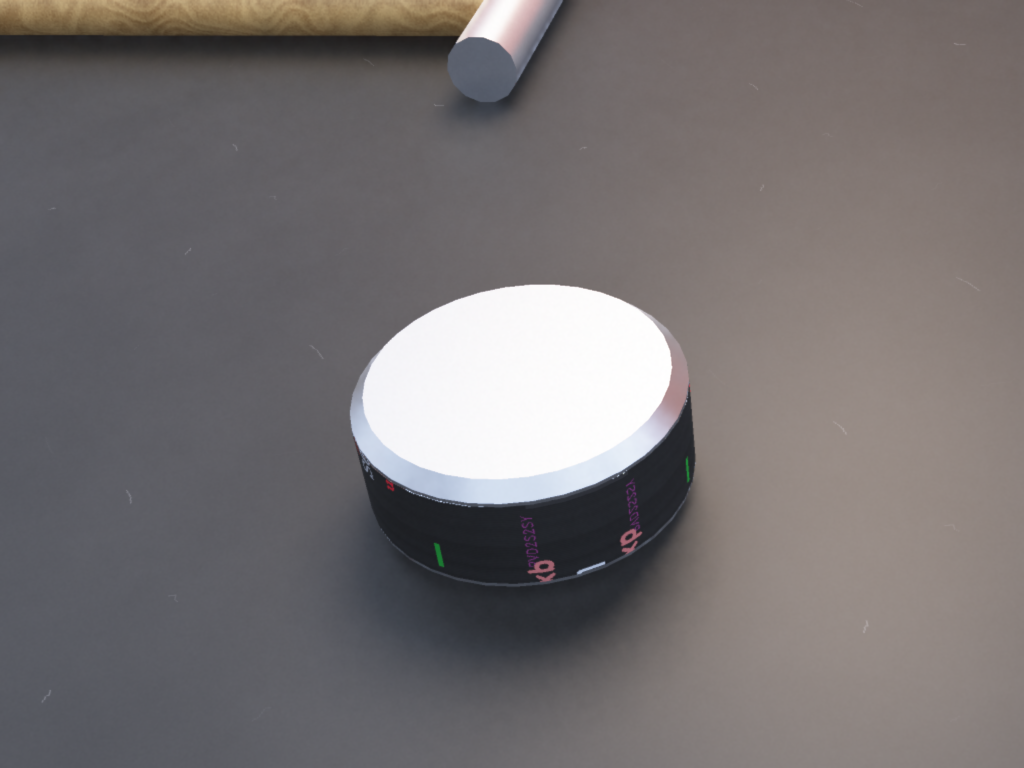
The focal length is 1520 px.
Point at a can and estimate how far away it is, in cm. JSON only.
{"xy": [525, 435], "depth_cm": 35.8}
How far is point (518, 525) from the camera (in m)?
0.35
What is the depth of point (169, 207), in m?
0.54
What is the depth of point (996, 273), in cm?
44.1
